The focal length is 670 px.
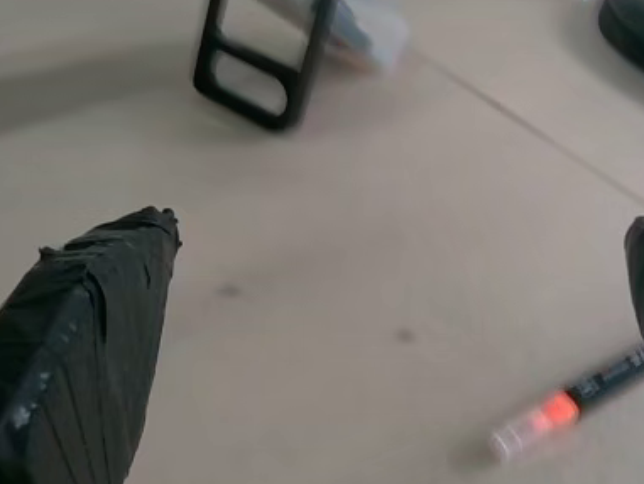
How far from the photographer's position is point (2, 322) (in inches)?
2.71

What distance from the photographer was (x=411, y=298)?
26.0cm

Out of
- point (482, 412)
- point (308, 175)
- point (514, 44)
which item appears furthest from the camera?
point (514, 44)

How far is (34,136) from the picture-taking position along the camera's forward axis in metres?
0.330

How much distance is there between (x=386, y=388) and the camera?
0.232 metres

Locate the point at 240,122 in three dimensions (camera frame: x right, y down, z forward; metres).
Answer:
(-0.042, -0.062, 0.342)

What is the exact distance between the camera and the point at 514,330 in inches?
9.82

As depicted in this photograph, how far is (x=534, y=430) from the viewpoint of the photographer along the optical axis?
0.221 meters

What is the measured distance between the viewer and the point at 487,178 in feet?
1.027

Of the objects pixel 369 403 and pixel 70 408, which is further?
pixel 369 403

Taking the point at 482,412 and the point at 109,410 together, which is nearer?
the point at 109,410

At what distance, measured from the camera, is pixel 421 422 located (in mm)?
224

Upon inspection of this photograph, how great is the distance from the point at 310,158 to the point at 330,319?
0.326 feet

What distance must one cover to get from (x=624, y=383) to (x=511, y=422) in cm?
4.3

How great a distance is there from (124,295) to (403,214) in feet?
0.724

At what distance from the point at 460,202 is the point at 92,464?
0.248 metres

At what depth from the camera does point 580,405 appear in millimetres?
224

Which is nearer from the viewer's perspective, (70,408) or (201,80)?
(70,408)

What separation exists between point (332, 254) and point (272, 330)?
4.5 cm

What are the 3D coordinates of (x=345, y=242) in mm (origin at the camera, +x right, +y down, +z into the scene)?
(10, 0, 281)

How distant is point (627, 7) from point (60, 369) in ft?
1.431

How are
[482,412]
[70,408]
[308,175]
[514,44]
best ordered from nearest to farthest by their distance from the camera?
[70,408], [482,412], [308,175], [514,44]

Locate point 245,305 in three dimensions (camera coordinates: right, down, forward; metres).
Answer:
(-0.029, 0.024, 0.256)
